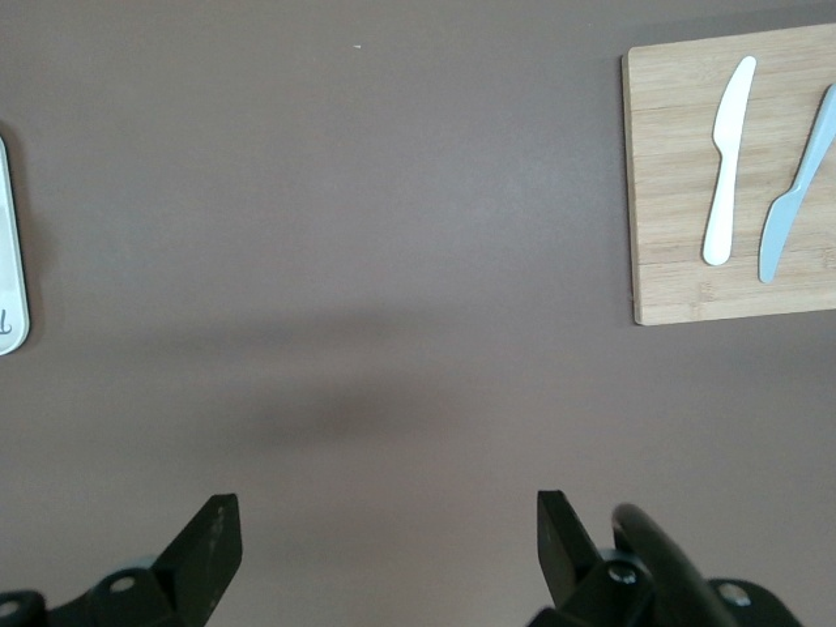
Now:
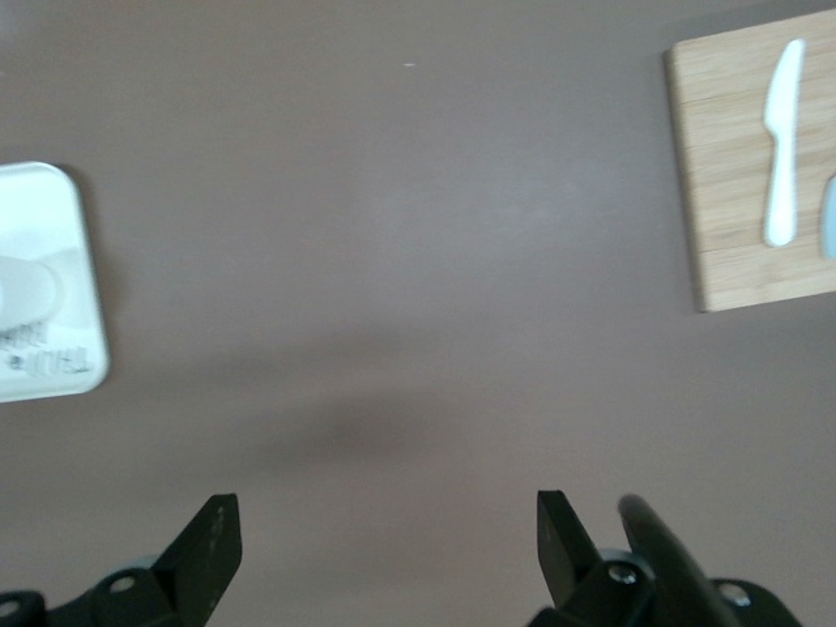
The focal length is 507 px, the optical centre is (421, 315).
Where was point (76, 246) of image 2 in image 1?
[1, 205]
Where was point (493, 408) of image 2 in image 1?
[418, 404]
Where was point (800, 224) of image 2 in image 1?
[737, 244]
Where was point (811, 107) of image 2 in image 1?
[760, 127]
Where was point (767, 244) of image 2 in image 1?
[704, 263]
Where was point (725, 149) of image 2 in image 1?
[671, 162]
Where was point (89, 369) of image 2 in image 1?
[7, 331]
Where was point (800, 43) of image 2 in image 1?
[753, 60]
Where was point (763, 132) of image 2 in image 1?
[710, 148]
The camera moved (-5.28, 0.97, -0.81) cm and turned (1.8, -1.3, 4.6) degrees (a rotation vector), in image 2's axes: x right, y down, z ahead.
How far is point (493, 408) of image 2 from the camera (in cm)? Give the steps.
In image 1: (418, 404)
Lens distortion: small
With the camera's turn undone = (418, 404) rotated by (-1.8, 1.3, -4.6) degrees = (437, 420)
Disparity in x = 437 - 493 = -56 px
Pixels from centre = 437 - 421 = 16 px
Depth = (focal length * move right - pixels from centre * move ahead) / disparity = (507 * (-5.28) - 16 * (-0.81)) / (-56) = (-2676.96 - (-12.96)) / (-56) = -2664 / (-56) = 47.6 cm
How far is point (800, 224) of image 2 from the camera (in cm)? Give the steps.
In image 1: (737, 244)
Lens distortion: small
With the camera's turn undone = (737, 244) rotated by (-1.8, 1.3, -4.6) degrees = (745, 233)
Disparity in x = 745 - 800 = -55 px
Pixels from centre = 745 - 421 = 324 px
Depth = (focal length * move right - pixels from centre * move ahead) / disparity = (507 * (-5.28) - 324 * (-0.81)) / (-55) = (-2676.96 - (-262.44)) / (-55) = -2414.52 / (-55) = 43.9 cm
